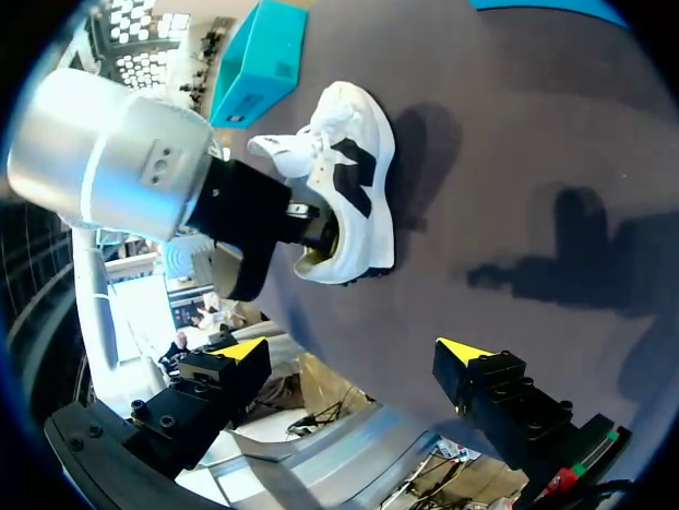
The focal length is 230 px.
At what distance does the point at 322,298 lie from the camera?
45.1 cm

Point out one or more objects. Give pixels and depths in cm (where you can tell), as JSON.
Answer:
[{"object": "teal box", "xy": [261, 57]}, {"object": "shoe", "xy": [354, 176], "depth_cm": 25.2}]

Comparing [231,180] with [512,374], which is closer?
[512,374]

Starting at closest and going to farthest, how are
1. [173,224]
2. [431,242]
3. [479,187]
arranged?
1. [173,224]
2. [479,187]
3. [431,242]

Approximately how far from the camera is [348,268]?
0.870 feet

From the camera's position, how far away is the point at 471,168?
20.4 centimetres

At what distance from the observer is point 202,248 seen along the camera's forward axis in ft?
9.61

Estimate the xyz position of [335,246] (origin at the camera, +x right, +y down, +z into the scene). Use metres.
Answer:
(-0.004, -0.010, 0.264)

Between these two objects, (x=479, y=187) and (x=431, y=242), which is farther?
(x=431, y=242)

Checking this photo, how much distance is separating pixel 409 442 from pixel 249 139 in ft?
3.68

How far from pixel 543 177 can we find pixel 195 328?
510.9 cm

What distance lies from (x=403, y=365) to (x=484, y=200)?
0.863 feet

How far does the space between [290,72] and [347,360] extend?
640 mm

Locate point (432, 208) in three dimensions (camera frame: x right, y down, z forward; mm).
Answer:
(109, -56, 250)

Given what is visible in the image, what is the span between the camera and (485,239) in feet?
0.68

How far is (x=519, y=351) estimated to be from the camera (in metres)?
0.18

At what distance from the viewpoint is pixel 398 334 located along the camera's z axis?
317 mm

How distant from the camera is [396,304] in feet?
1.02
